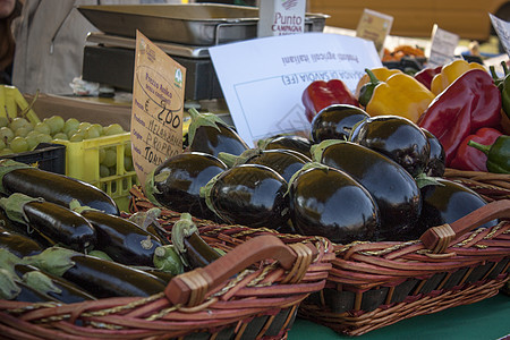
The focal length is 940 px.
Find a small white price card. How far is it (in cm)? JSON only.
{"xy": [155, 107], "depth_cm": 130.7}
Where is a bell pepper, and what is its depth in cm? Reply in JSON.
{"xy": [462, 110], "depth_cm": 140.2}
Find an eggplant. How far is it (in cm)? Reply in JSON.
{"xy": [96, 273], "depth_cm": 93.5}
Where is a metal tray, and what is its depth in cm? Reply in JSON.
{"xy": [185, 22], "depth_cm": 170.3}
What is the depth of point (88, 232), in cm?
99.0
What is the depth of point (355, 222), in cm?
104.5
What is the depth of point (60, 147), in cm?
126.9
